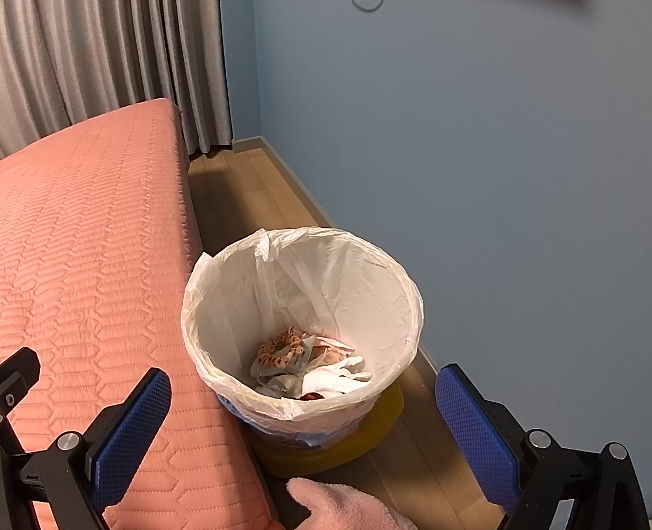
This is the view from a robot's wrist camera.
* **greater camera distance (the spot at (523, 185), the spot at (337, 450)):** the spot at (337, 450)
* **white bag visible:** yes
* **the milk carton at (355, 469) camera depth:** not in view
